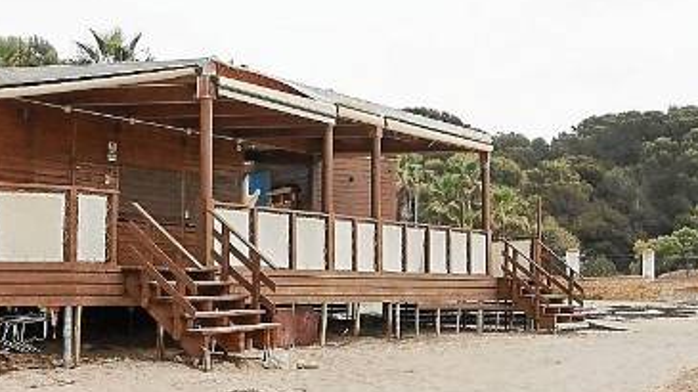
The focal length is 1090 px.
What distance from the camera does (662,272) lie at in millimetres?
42877

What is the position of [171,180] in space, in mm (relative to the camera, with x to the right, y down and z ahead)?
(-2965, -268, 19219)

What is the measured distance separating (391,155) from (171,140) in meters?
6.36

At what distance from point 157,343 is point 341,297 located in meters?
3.65

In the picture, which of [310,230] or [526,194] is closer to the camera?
[310,230]

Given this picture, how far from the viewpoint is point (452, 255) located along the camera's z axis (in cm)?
2037

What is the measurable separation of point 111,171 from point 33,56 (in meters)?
16.4

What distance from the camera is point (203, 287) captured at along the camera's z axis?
1370 cm

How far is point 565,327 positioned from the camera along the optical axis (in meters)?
22.0

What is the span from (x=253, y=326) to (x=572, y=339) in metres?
7.88

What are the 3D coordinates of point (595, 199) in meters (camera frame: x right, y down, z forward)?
(13.83, 0.24, 60.06)

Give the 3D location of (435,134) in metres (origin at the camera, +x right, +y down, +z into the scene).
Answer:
(1.60, -1.12, 20.05)

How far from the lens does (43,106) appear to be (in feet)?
56.1

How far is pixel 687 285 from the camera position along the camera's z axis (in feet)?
130

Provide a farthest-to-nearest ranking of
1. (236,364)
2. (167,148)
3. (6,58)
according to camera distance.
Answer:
1. (6,58)
2. (167,148)
3. (236,364)

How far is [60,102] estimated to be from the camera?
17.1 meters

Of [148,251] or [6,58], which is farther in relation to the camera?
[6,58]

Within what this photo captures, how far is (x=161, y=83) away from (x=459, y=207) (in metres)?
22.4

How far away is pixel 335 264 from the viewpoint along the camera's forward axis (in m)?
16.8

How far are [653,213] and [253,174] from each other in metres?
42.3

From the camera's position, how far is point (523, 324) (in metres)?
22.3

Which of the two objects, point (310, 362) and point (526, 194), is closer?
point (310, 362)

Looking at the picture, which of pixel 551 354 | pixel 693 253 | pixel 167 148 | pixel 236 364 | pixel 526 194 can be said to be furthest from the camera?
pixel 526 194
